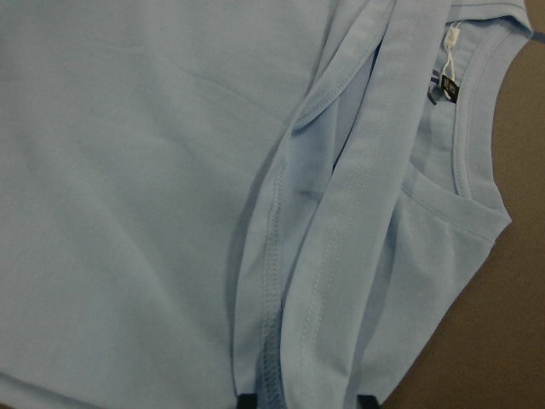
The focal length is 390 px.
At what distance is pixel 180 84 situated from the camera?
0.252 meters

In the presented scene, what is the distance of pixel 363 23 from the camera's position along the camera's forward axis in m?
0.284

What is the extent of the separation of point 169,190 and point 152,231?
0.083 feet

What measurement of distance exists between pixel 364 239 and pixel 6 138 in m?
0.213

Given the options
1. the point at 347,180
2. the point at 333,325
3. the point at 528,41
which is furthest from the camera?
the point at 528,41

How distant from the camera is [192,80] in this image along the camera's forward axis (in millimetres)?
254

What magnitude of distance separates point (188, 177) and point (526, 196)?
0.197 m

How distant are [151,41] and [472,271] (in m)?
0.245

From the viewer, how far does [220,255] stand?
0.674 feet

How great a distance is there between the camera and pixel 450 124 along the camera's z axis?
0.818 feet

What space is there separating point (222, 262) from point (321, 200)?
6.5 centimetres

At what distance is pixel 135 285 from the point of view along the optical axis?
196mm

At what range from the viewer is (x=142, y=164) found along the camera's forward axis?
8.91 inches

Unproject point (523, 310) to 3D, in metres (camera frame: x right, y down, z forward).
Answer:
(0.128, 0.055, 0.201)

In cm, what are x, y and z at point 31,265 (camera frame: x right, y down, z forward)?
(-12.2, 3.1, 19.8)

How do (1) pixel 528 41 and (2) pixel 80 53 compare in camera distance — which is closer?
(2) pixel 80 53

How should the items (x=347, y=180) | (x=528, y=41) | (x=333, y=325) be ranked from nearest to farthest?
(x=333, y=325) → (x=347, y=180) → (x=528, y=41)

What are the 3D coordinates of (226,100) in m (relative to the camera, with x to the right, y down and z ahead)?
(-0.030, -0.065, 0.249)

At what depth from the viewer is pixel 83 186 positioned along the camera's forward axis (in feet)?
0.715

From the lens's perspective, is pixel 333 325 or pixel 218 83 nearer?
pixel 333 325

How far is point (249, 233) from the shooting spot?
0.693ft

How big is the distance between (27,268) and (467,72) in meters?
0.293

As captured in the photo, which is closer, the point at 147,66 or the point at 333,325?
the point at 333,325
